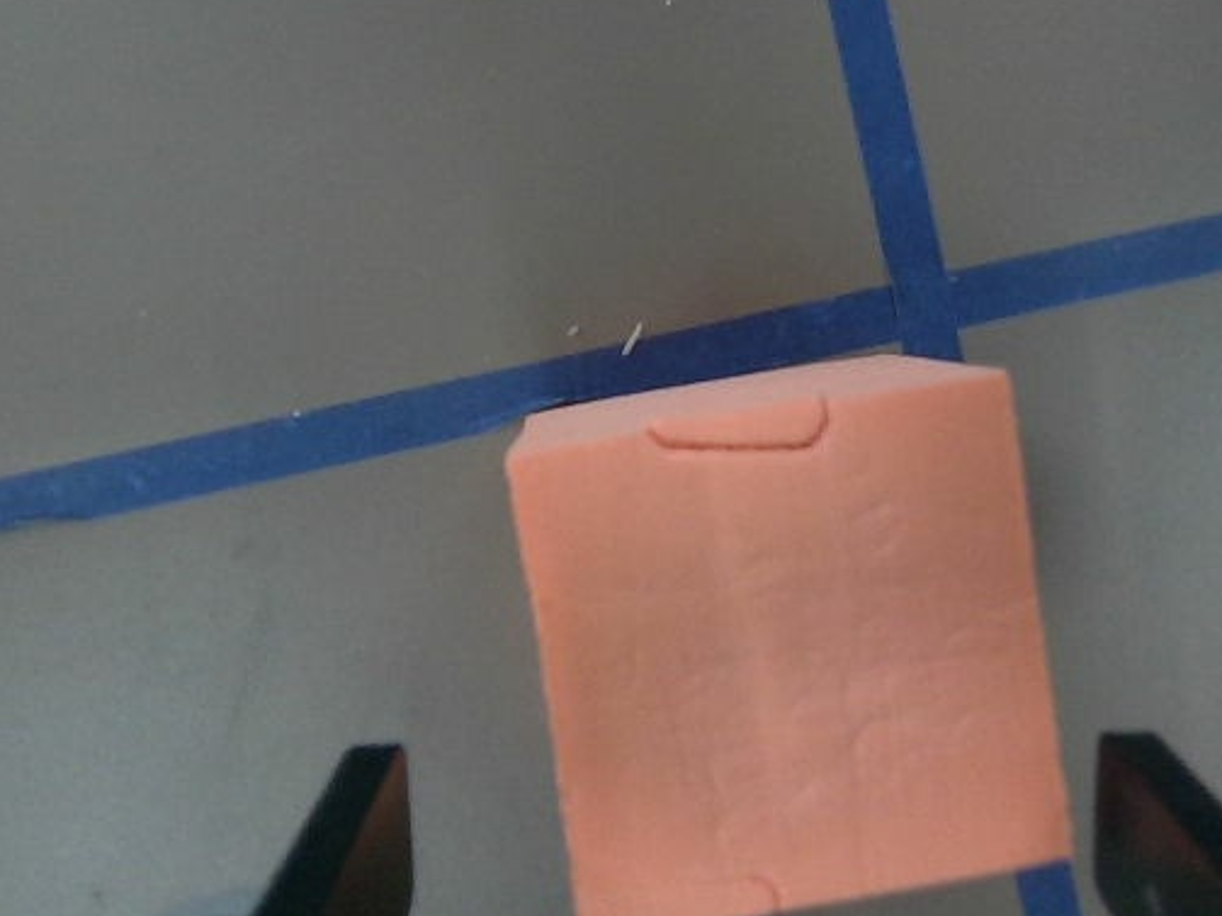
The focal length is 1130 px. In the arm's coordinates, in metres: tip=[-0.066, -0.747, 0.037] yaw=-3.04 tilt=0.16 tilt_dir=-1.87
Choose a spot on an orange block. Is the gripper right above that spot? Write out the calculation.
Orange block: at (778, 647)
Spot straight below the gripper: (745, 764)
Offset right in the image ≈ 0.001 m
Offset up in the image ≈ 0.023 m
Image right, in the arm's axes = (cos(yaw), sin(yaw)) = (cos(-3.04), sin(-3.04)) = (-0.995, -0.101)
Image up, in the arm's axes = (-sin(yaw), cos(yaw)) = (0.101, -0.995)
Move = offset right · image right + offset up · image up = 0.001 · (-0.995, -0.101) + 0.023 · (0.101, -0.995) = (0.001, -0.023) m
Goal = tip + move = (-0.066, -0.747) + (0.001, -0.023) = (-0.065, -0.770) m
Distance to move = √(0.001² + (-0.023)²) = 0.023 m
Lined up (within 0.02 m)? 0.023 ≥ 0.02, so no
